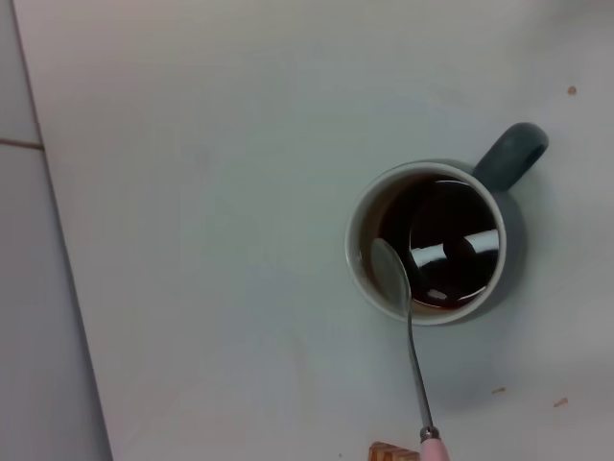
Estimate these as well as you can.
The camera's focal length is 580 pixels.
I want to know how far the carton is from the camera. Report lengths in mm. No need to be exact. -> can't see any carton
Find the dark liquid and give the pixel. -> x=452, y=250
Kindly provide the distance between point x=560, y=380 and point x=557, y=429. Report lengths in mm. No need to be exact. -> 28
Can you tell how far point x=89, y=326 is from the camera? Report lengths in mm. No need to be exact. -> 464
